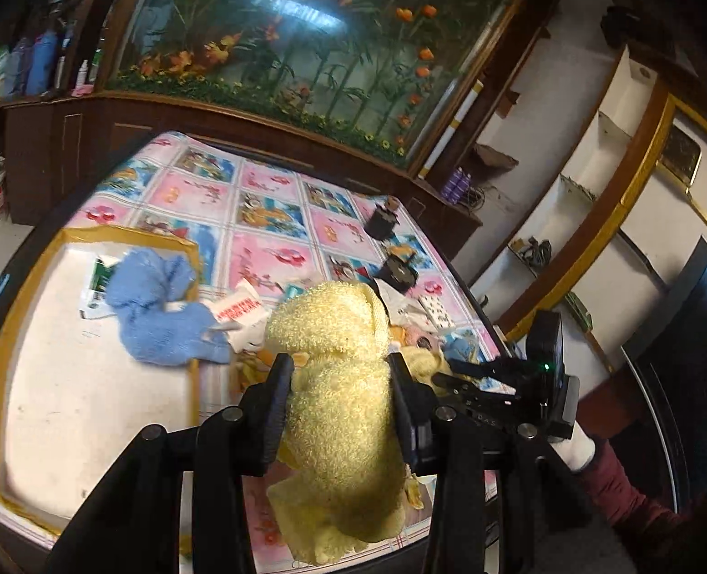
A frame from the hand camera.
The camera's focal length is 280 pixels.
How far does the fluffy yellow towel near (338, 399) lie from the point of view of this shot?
~3.7 inches.
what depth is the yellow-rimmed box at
~9.0 inches.
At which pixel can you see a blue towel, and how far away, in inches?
(158, 310), 7.5 inches
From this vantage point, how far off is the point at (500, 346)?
~20.9 inches.
